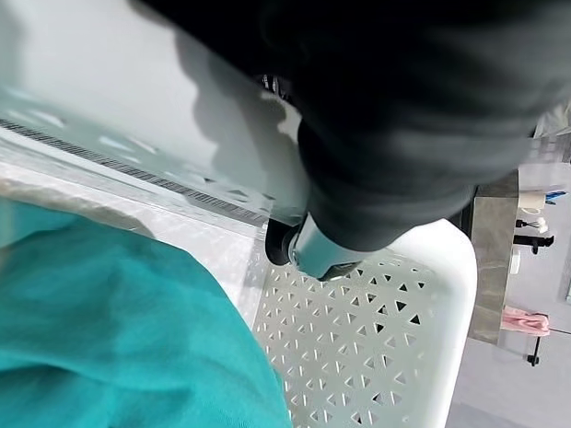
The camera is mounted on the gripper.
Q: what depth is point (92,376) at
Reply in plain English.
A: Somewhere near 8.2 centimeters.
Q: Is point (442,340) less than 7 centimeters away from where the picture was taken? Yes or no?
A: no
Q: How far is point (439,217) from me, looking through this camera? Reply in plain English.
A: Looks like 7.0 centimeters.
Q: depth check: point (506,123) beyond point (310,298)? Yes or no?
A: no
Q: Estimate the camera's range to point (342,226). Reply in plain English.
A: 8.0 centimeters from the camera.
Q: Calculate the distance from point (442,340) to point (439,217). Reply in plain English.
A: Approximately 11.8 centimeters.
